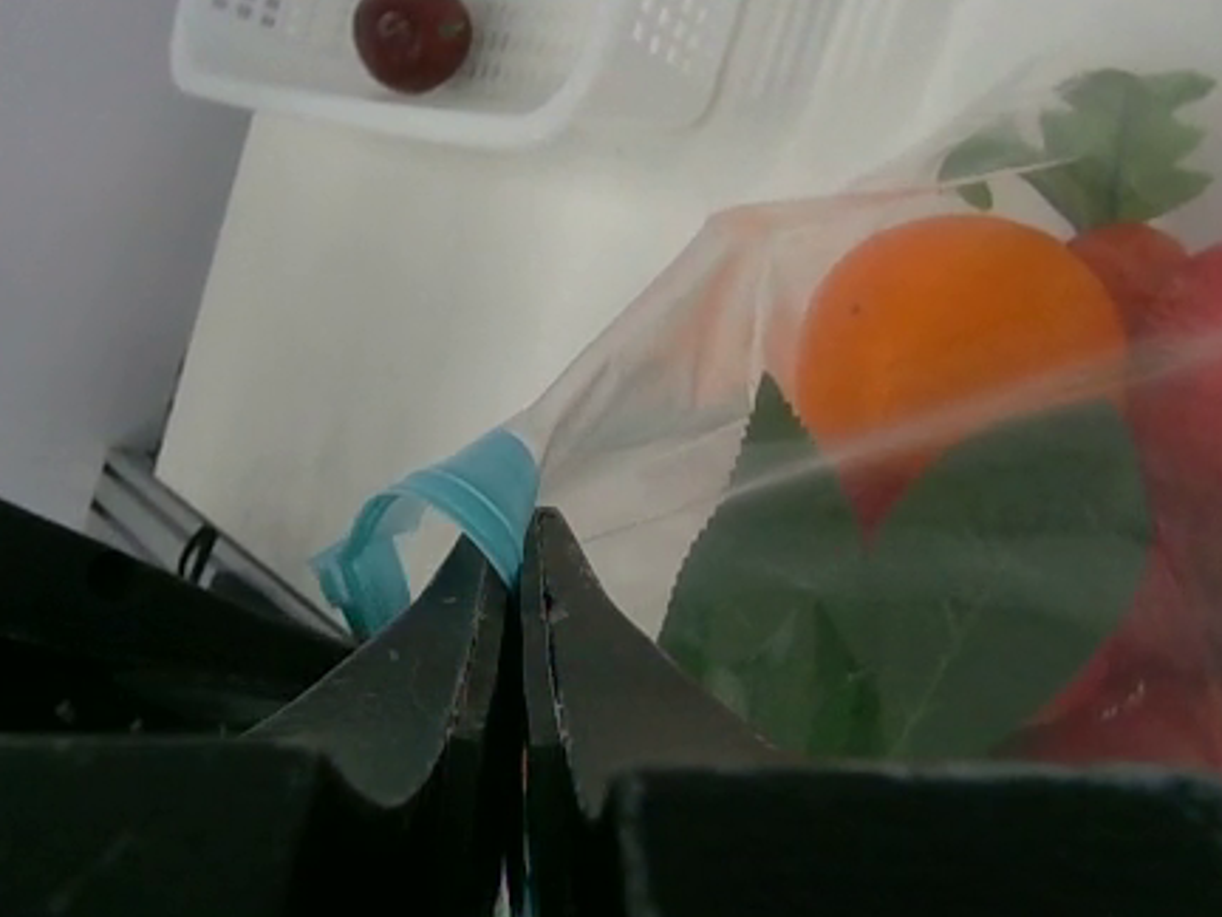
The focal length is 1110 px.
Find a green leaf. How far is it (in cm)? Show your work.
Position in the image: (1002, 578)
Endpoints: (906, 496), (1085, 661)
Apparent size = sqrt((1085 - 906)**2 + (661 - 496)**2) = 243 px
Physical size ~ 5.0 cm
Depth = focal length * physical size / apparent size = 1110 * 5.0 / 243 = 22.8 cm
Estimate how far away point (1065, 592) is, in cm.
23.0
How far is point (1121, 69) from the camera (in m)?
0.348
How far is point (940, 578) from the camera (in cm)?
22.5
